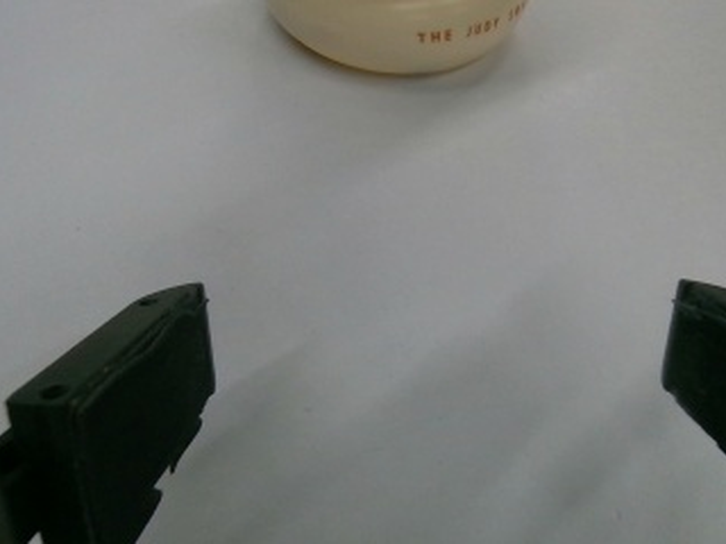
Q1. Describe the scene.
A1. Two dark jaws reach in from the left and right over a plain, whitish surface with soft shadows. At the top, the lower part of a rounded cream object with printed lettering is visible, cut off by the edge of the photo.

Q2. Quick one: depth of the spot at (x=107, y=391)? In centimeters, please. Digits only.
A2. 6.2

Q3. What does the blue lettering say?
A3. The lettering is reddish-brown, not blue, and the part that's easy to read says "THE JUDY".

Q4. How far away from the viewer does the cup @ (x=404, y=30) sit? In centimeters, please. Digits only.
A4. 15.7

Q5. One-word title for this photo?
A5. Gripper

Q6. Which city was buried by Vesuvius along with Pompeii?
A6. Herculaneum was also buried when Vesuvius erupted in AD 79.

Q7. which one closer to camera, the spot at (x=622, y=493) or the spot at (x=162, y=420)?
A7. spot at (x=162, y=420)

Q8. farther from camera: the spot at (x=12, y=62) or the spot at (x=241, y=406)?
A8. spot at (x=12, y=62)

